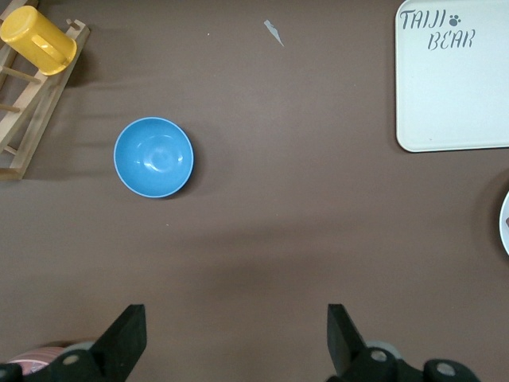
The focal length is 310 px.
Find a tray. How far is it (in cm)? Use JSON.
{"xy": [451, 41], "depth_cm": 53.9}
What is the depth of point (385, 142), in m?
0.556
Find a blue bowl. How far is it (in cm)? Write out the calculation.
Location: (153, 154)
Opposite edges: (124, 128), (181, 185)
Size in pixels = √((181 - 124)² + (185 - 128)²) = 81 px
Actual size ≈ 13.2 cm
Depth = focal length · actual size / size in pixels = 310 · 13.2 / 81 = 50.5 cm
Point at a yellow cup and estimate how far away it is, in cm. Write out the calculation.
Location: (27, 31)
Opposite edges: (24, 57), (52, 23)
Size in pixels = √((52 - 24)² + (57 - 23)²) = 44 px
Actual size ≈ 6.6 cm
Depth = focal length · actual size / size in pixels = 310 · 6.6 / 44 = 46.5 cm
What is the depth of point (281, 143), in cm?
55.8
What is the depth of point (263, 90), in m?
0.549
